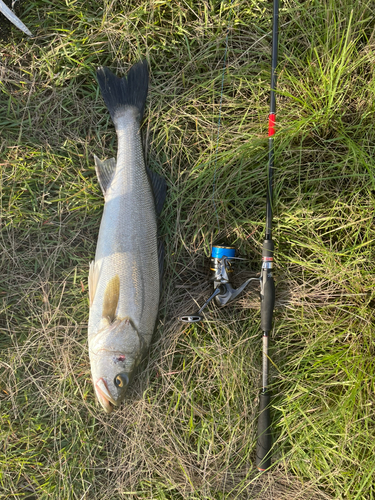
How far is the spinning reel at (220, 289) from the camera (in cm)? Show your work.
Opposite edges: (188, 323), (252, 277)
Real size ≈ 15.0 cm
Size in pixels = √((252 − 188)² + (323 − 277)²) = 79 px
Focal length ≈ 360 px
Distance = focal length × real size / size in pixels = 360 × 15.0 / 79 = 68.4 cm
